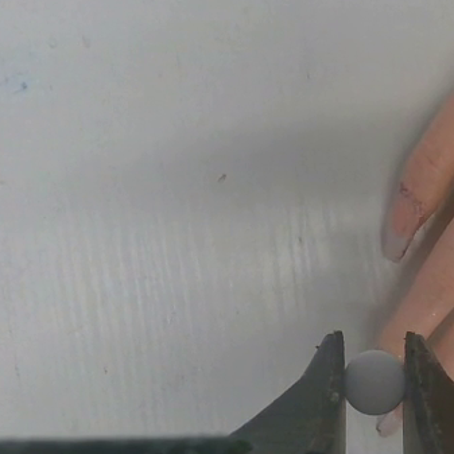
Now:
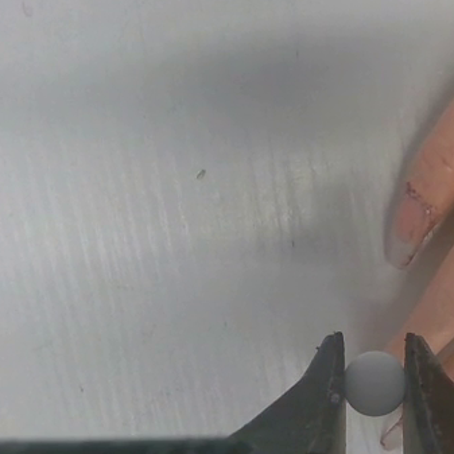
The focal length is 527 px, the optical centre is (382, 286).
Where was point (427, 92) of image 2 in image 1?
[419, 109]
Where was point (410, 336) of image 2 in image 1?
on the gripper
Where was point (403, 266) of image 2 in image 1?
[397, 261]
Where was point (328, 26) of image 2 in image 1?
[334, 54]
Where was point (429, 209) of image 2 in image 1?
[419, 205]
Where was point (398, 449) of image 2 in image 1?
[394, 438]
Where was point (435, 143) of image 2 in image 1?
[424, 147]
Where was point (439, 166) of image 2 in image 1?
[427, 167]
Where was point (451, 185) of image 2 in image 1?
[438, 183]
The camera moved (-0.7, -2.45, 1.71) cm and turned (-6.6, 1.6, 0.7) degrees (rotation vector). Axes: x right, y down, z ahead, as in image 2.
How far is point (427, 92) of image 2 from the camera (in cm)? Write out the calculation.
In image 1: (419, 109)
Lens distortion: small
Corrected for the turn = (419, 109) rotated by (6.6, -1.6, -0.7) degrees = (403, 38)
Disparity in y = 38 - 92 = -54 px
Pixels from centre = 38 - 286 = -248 px
Depth = (focal length × move down - pixels from centre × move ahead) / disparity = (527 × (-2.45) - (-248) × 1.71) / (-54) = (-1291.15 - (-424.08)) / (-54) = -867.07 / (-54) = 16.1 cm
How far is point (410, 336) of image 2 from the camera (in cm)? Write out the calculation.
In image 1: it moves with the camera, so can't triangulate
Estimated depth ≈ 14.1 cm
